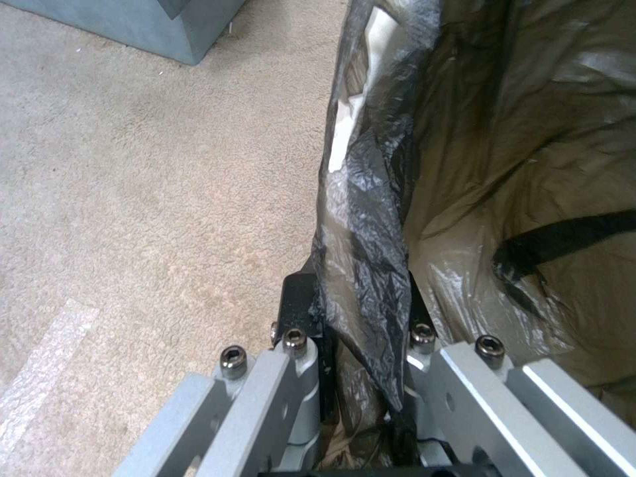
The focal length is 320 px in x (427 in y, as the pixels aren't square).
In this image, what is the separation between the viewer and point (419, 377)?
0.311 ft

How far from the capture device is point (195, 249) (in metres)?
0.380

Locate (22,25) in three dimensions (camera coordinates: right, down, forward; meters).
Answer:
(-0.557, -0.316, 0.611)

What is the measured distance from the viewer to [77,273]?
1.226ft

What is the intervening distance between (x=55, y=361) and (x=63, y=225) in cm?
14.4

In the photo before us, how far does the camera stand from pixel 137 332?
1.109 feet

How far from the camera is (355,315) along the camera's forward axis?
0.336 ft

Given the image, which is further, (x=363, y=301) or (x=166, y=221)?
(x=166, y=221)

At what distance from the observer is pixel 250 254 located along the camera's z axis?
373 mm

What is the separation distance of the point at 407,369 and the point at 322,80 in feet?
1.520

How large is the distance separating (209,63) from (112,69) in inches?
6.64

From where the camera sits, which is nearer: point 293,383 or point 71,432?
point 293,383

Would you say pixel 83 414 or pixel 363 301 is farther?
pixel 83 414

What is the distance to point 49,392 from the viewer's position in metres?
0.315

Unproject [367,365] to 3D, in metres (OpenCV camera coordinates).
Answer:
(0.016, 0.027, 0.097)

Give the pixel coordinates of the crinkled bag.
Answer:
(371, 218)

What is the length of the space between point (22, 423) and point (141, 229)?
18.0 centimetres

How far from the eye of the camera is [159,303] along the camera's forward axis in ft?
1.153
